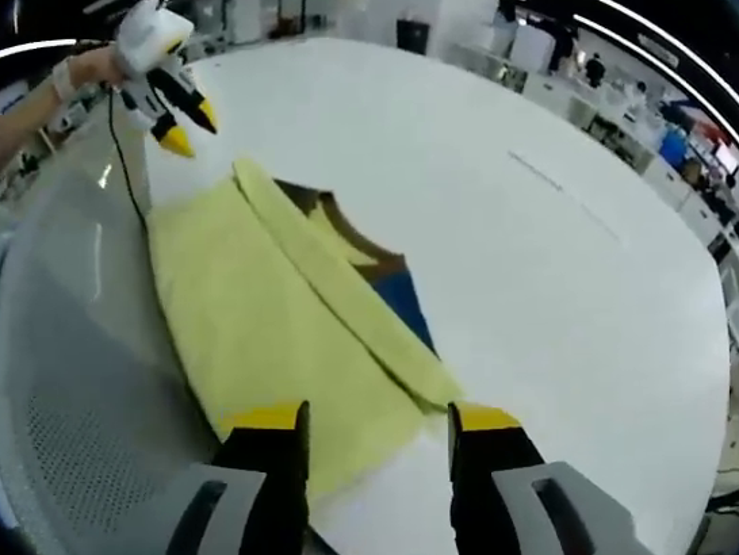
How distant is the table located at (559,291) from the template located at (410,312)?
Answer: Approximately 18.4cm.
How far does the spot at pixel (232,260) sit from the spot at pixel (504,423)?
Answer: Approximately 26.2cm.
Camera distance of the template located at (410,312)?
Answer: Approximately 24.7cm.
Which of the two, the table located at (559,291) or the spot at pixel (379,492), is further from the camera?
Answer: The table located at (559,291).
